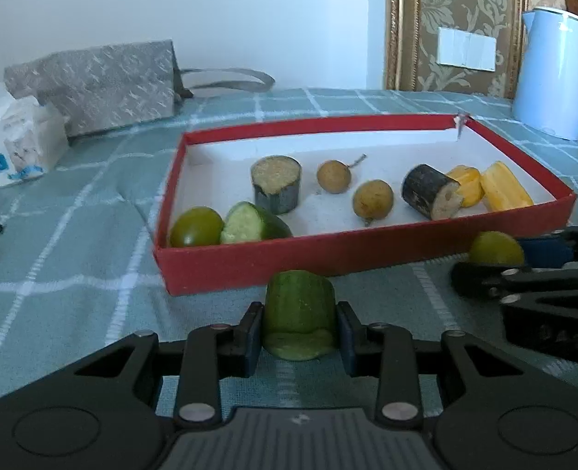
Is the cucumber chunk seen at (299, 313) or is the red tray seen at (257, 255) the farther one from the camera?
the red tray

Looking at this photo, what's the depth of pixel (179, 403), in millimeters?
63 mm

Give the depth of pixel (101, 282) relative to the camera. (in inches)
7.7 in

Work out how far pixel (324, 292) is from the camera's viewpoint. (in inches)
5.6 in

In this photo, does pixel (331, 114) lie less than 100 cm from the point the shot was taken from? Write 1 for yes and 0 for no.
1

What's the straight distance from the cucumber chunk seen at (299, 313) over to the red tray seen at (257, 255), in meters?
0.053 m

